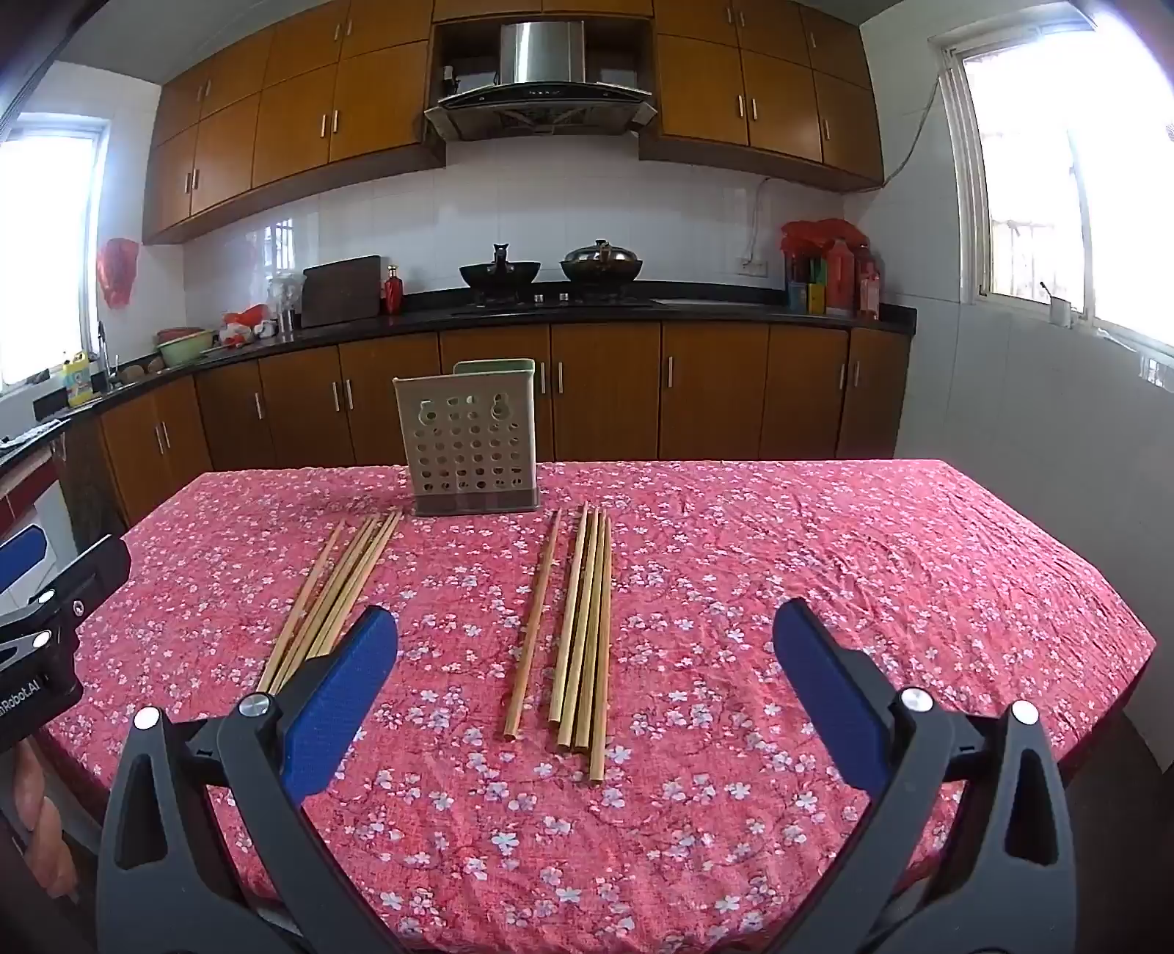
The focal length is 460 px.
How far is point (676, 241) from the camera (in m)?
1.816
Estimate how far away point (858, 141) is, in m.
1.320
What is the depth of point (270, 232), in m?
1.581
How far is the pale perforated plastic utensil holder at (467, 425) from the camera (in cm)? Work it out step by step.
Real size: about 12.4 cm
Opposite edges: (404, 441), (534, 434)
Size in pixels = sqrt((534 - 404)^2 + (441 - 434)^2) = 130 px
Depth = focal length * real size / size in pixels = 460 * 12.4 / 130 = 43.9 cm
